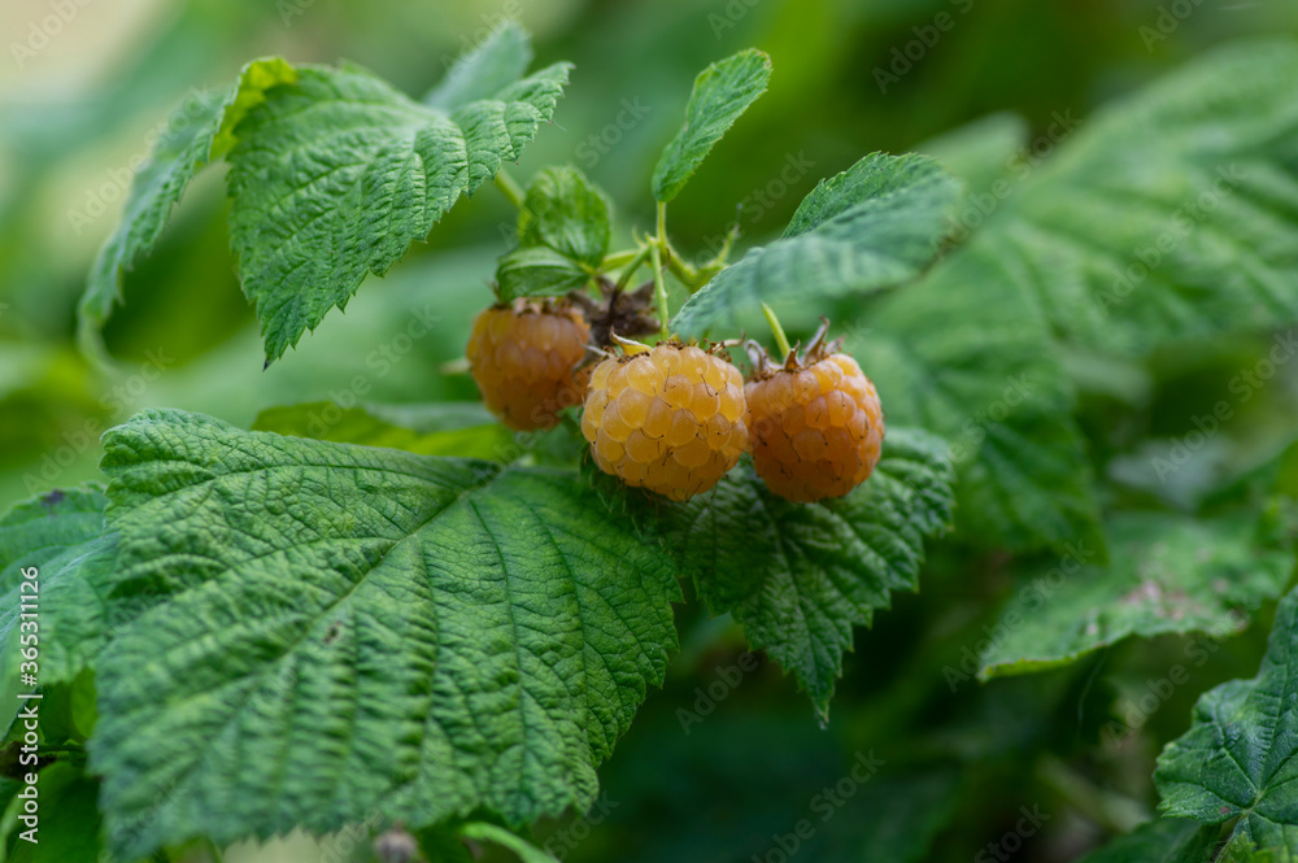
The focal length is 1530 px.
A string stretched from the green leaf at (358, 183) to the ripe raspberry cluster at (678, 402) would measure 5.0cm.
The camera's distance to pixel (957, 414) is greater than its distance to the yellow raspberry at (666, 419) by 6.9cm.
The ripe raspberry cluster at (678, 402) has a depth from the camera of 16.9cm.
